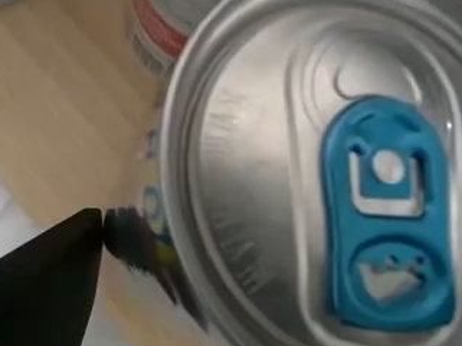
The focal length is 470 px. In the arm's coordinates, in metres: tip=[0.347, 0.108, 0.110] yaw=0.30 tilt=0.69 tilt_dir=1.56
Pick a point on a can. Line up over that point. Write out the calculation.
Can: pixel (363, 172)
Where the gripper would land: (222, 227)
Error right in the image ≈ 0.000 m
Error up in the image ≈ 0.000 m
Image right, in the arm's axes = (cos(yaw), sin(yaw)) = (cos(0.30), sin(0.30)) = (0.955, 0.296)
Image up, in the arm's axes = (-sin(yaw), cos(yaw)) = (-0.296, 0.955)
Move = error right × image right + error up × image up = 0.000 × (0.955, 0.296) + 0.000 × (-0.296, 0.955) = (0.000, 0.000) m
New position = tip + move = (0.347, 0.108) + (0.000, 0.000) = (0.347, 0.108) m
Length of the move = √(0.000² + 0.000²) = 0.000 m
Lined up before the move (within 0.02 m)? 0.000 < 0.02, so yes
